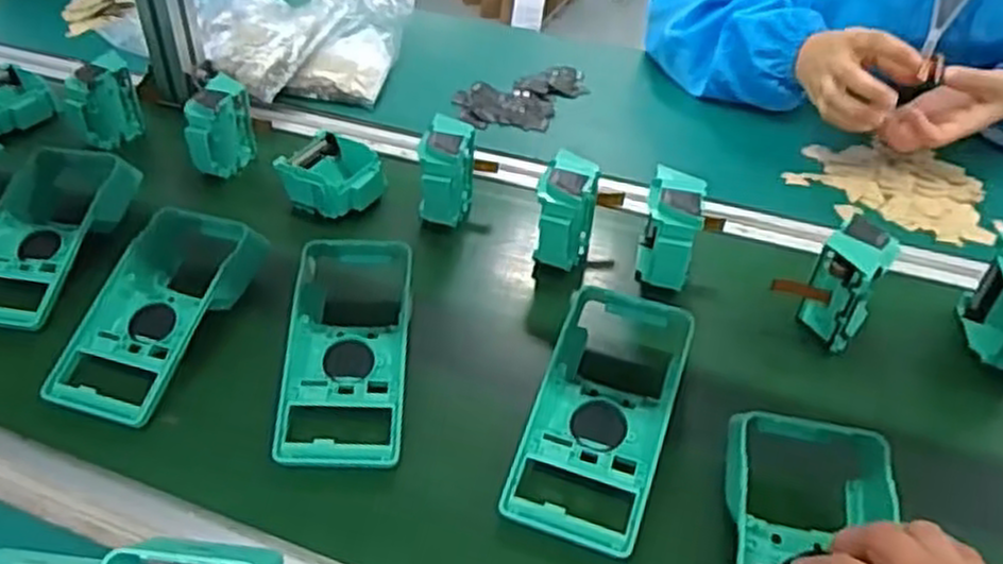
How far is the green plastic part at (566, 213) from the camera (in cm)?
64.7
